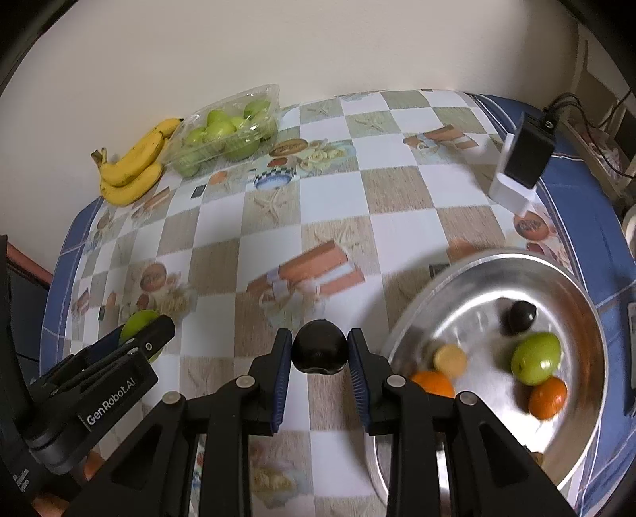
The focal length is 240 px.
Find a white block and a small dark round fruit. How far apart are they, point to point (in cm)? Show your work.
White block: at (512, 193), depth ≈ 17.3 cm
Small dark round fruit: at (319, 352), depth ≈ 11.1 cm
Offset in the image plane ≈ 22.4 cm
Depth offset = 17.3 − 11.1 = 6.2 cm
Straight-line distance = √(offset in the image plane² + depth offset²) = √(22.4² + 6.2²) = 23.2 cm
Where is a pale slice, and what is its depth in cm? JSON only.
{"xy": [450, 358], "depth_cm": 14.3}
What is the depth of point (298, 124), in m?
0.31
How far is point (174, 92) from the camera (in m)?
0.28
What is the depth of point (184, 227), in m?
0.27
